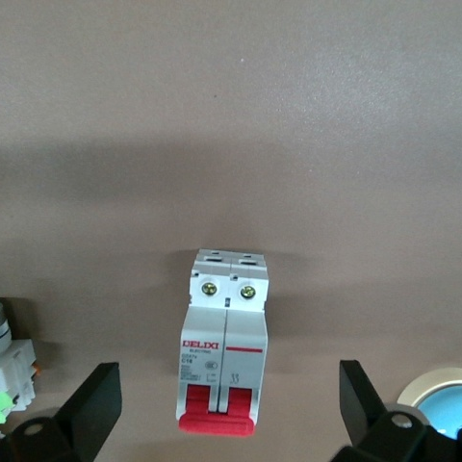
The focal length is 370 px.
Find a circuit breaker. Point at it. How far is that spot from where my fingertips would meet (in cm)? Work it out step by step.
Where the fingertips would meet: pixel (229, 368), depth ≈ 16.4 cm
Circuit breaker: pixel (224, 345), depth ≈ 15.6 cm
Ahead = object depth − fingertip depth = 15.6 − 16.4 = -0.8 cm
Right of the fingertips ≈ -0.2 cm
Down from the fingertips ≈ -1.3 cm
Straight-line distance = √(ahead² + right² + down²) = √((-0.8)² + (-0.2)² + (-1.3)²) = 1.5 cm
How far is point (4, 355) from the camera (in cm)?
20.5
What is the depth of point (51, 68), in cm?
18.3
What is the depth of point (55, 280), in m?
0.213
